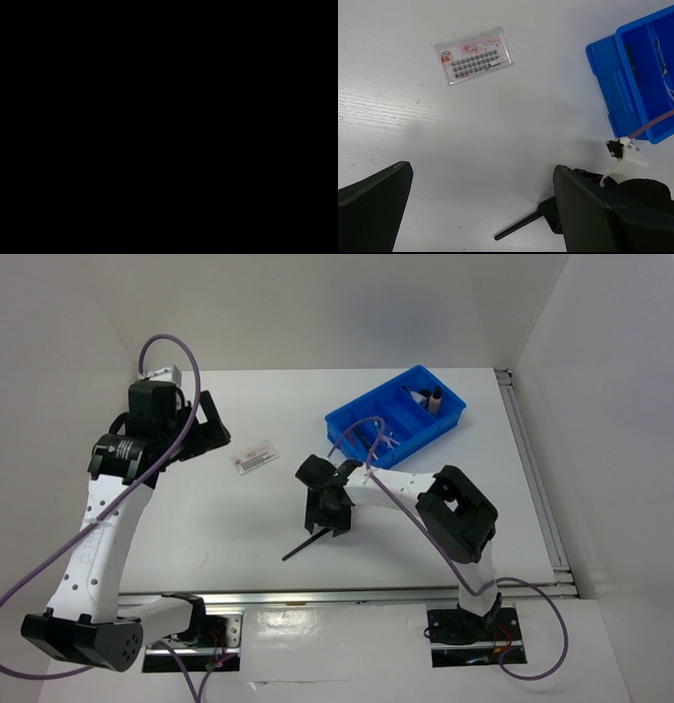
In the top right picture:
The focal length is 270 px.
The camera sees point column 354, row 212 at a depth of 3.4in.
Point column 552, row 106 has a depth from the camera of 18.8in.
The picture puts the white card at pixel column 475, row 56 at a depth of 16.9in.
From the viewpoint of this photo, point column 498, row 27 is 17.5in away.
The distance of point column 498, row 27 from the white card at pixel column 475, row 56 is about 2.5in.
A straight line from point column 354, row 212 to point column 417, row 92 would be 13.2in long.
